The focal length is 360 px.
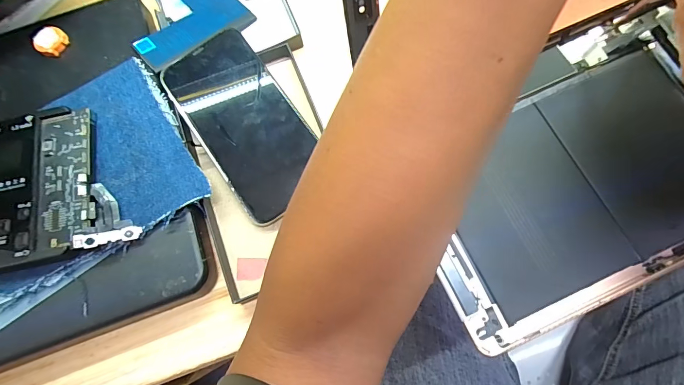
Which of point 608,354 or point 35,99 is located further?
point 608,354

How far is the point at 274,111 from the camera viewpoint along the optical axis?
0.257 metres

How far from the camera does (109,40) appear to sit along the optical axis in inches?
11.27

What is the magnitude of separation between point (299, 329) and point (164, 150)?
170mm

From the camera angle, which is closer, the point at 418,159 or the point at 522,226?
the point at 418,159

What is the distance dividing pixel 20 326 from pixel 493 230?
1.022 ft

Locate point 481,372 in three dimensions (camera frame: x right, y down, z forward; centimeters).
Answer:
(13.8, 17.8, 35.4)

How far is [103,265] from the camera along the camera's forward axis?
0.234m

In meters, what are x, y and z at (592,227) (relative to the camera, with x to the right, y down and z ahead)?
(0.165, 0.023, 0.234)

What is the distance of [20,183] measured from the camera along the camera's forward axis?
23.6 cm

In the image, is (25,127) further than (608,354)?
No

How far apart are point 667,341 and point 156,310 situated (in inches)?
19.72

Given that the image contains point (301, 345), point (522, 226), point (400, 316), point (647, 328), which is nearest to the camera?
point (301, 345)

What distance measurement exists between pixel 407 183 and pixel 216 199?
18.2cm

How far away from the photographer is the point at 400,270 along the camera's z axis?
0.146 m

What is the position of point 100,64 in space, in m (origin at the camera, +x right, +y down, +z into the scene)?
(-0.187, -0.099, 0.275)

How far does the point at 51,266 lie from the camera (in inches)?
9.06

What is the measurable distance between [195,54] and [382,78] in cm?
19.9

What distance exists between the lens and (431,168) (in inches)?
4.80

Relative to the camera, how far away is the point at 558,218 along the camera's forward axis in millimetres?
237

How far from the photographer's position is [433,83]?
11.1 centimetres

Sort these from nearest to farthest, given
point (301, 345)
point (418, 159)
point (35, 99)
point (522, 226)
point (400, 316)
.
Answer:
point (418, 159) < point (301, 345) < point (400, 316) < point (522, 226) < point (35, 99)

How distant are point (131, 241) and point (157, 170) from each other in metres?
0.050
